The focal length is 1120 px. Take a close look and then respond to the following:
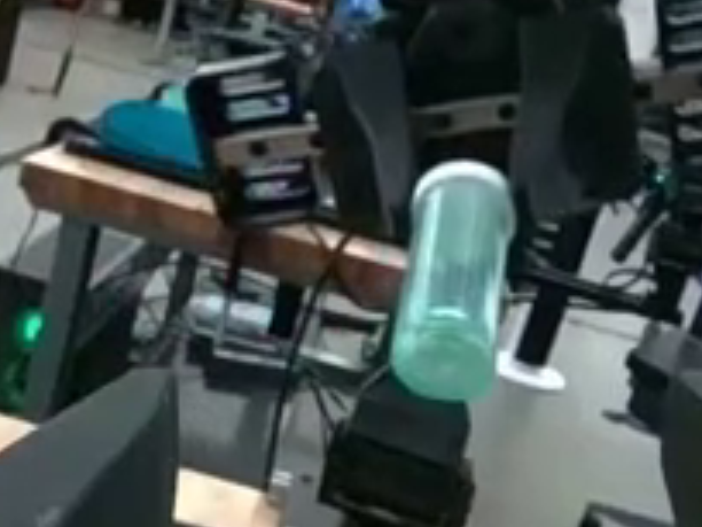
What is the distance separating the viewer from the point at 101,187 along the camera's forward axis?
1.720 meters

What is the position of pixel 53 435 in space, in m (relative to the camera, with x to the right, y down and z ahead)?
(-0.024, 0.014, 0.088)

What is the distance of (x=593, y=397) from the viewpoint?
3947mm

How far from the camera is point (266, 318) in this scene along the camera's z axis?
3.026 meters

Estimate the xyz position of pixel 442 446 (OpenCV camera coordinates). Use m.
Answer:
(0.052, 0.105, 0.650)

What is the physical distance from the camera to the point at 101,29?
18.006 ft

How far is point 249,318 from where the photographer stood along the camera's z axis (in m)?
3.019

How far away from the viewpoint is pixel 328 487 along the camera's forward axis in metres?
0.674

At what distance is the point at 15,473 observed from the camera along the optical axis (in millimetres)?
80

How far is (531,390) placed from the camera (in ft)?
12.682

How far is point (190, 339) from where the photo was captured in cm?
292.6
